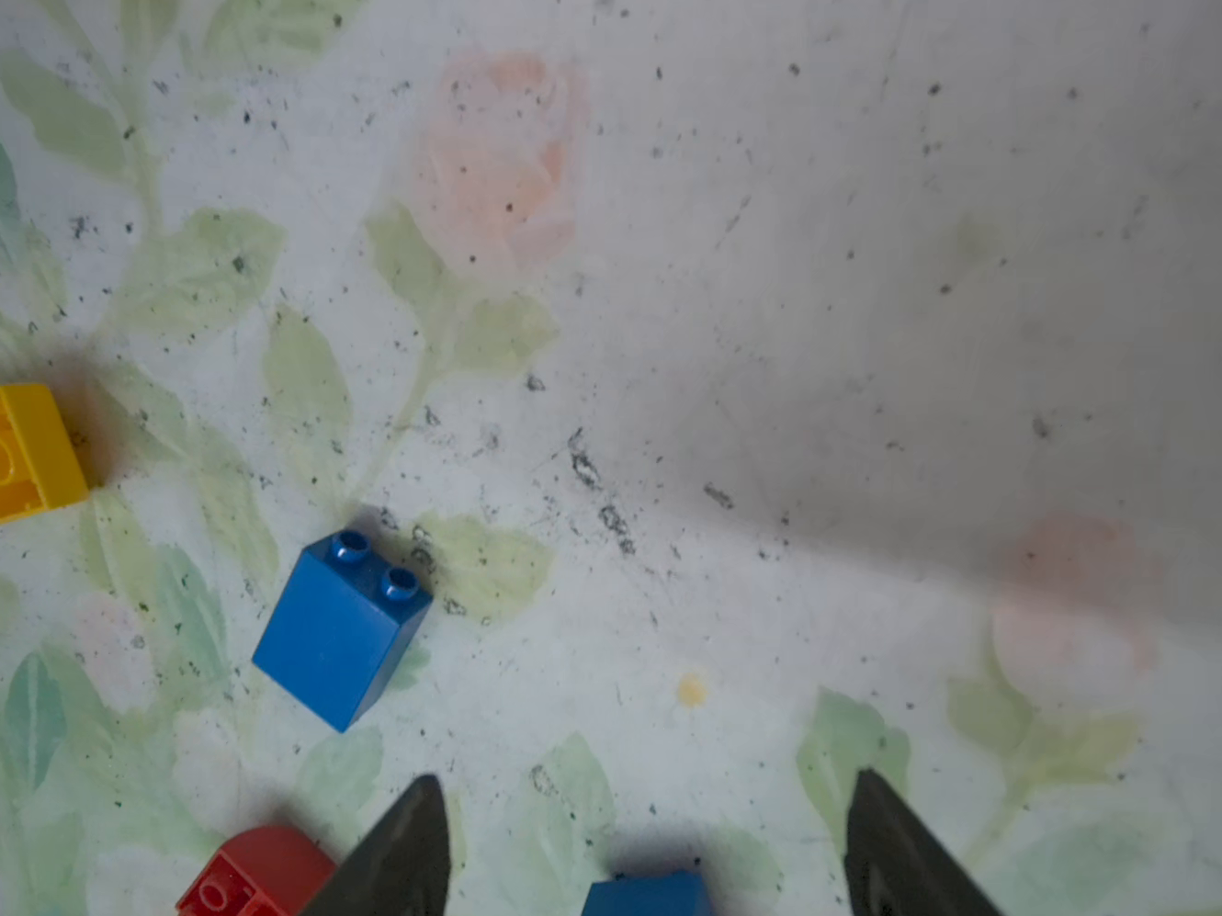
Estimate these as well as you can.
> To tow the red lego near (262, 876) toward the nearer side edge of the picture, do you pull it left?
yes
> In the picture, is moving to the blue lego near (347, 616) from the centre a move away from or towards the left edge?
towards
